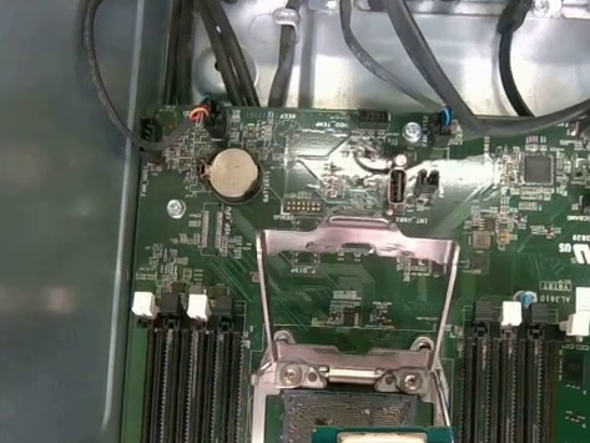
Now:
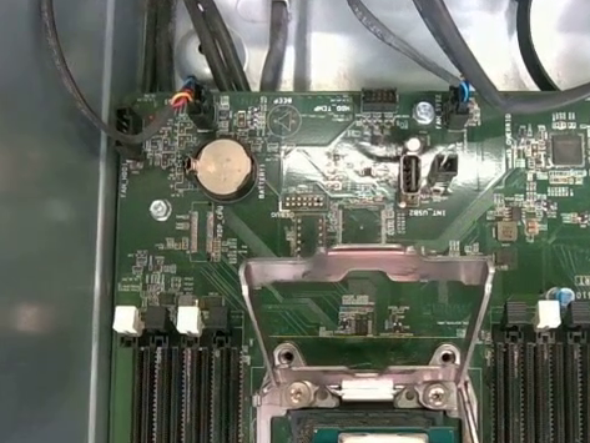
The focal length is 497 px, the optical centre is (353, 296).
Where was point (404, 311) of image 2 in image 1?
[387, 306]
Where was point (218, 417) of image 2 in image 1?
[220, 393]
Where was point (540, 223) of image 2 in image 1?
[511, 234]
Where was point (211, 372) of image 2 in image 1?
[215, 353]
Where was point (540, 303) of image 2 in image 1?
[505, 303]
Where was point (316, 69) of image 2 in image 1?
[318, 87]
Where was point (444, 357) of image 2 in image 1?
[421, 348]
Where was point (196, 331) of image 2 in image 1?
[204, 316]
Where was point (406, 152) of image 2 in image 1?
[394, 167]
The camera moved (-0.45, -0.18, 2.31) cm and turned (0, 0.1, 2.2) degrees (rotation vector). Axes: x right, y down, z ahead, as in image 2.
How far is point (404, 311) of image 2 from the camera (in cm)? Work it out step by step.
Same point in image 1: (387, 306)
Lens distortion: small
Corrected for the turn = (387, 306) rotated by (0, -0.1, -2.2) degrees = (386, 305)
Disparity in x = 386 - 404 = -18 px
Pixels from centre = 386 - 353 = 33 px
Depth = (focal length · move right - pixels from centre · move ahead) / disparity = (497 · (-0.45) - 33 · 2.31) / (-18) = (-223.65 - 76.23) / (-18) = -299.88 / (-18) = 16.7 cm
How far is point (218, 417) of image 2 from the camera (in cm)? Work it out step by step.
Same point in image 1: (220, 393)
Lens distortion: small
Corrected for the turn = (220, 393) rotated by (0, -0.1, -2.2) degrees = (223, 398)
Disparity in y = 398 - 417 = -19 px
Pixels from centre = 398 - 296 = 102 px
Depth = (focal length · move down - pixels from centre · move ahead) / disparity = (497 · (-0.18) - 102 · 2.31) / (-19) = (-89.46 - 235.62) / (-19) = -325.08 / (-19) = 17.1 cm
